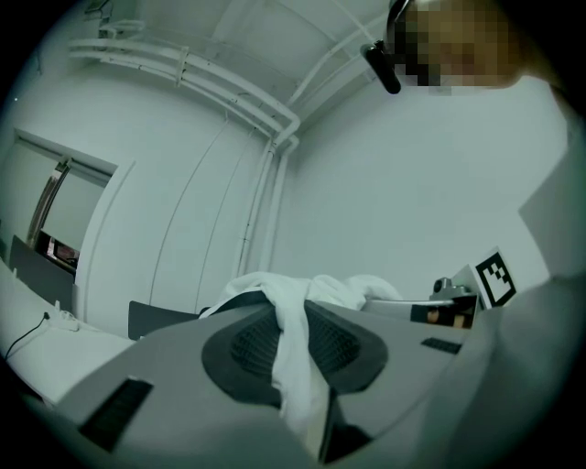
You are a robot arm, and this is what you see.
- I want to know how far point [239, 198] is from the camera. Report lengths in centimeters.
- 110.9 centimeters
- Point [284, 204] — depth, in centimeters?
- 141.2 centimeters
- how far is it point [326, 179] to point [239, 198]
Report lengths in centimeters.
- 78.9 centimeters
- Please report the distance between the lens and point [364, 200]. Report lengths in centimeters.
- 84.3 centimeters
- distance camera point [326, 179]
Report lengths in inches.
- 47.1 inches
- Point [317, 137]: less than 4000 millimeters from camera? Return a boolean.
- True
